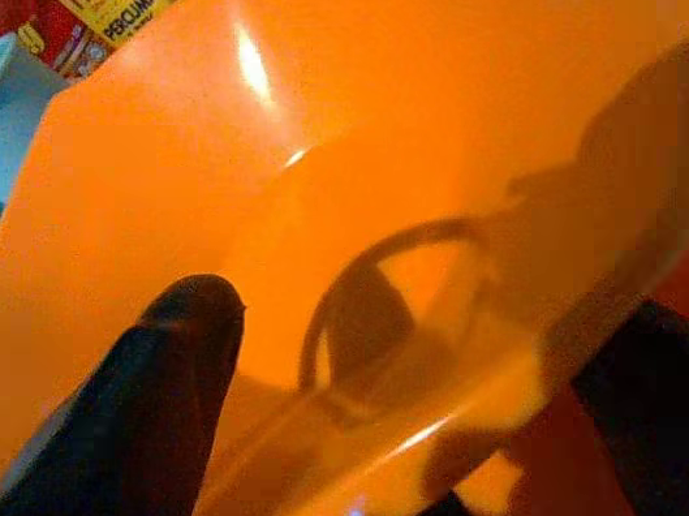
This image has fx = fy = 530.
Query: Distance, the spot at pixel [219, 30] to the spot at pixel [647, 266]? (Unit: cm) Just the number.
Result: 16.3
Query: How far does the camera sit from the spot at pixel [219, 30]? (Unit: cm) Just the number.
Result: 18.1
Query: Between the spot at pixel [647, 266] and the spot at pixel [167, 117], what's closest to the camera?
Result: spot at pixel [647, 266]
Query: Please report the distance between the lens and the spot at pixel [188, 501]. (Unit: cm) Just the number.
Result: 7.6
Query: What's the 3D distance the spot at pixel [167, 117] to the spot at pixel [188, 501]? (Unit: cm) Just the number.
Result: 14.4
Query: Could you work out the distance between the spot at pixel [249, 209] and the spot at pixel [296, 51]? (Unit: cm) Just the number.
Result: 5.6
Query: What's the camera's distance to the spot at pixel [249, 209]? (Unit: cm) Just the number.
Result: 18.9
